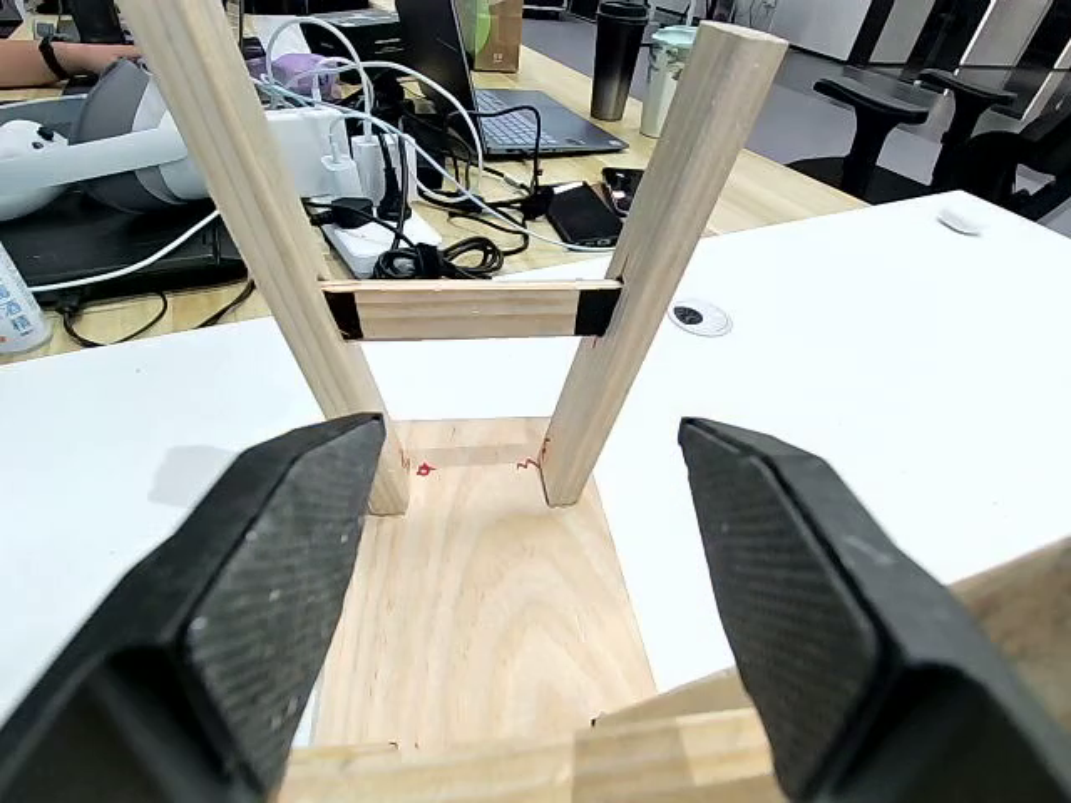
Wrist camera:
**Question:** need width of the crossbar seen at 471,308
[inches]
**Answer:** 1 in

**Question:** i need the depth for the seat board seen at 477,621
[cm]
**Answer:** 25 cm

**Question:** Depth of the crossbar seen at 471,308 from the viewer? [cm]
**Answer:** 21 cm

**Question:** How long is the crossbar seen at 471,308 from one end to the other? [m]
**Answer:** 0.12 m

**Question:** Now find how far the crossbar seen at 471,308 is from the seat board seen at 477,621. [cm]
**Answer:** 15 cm

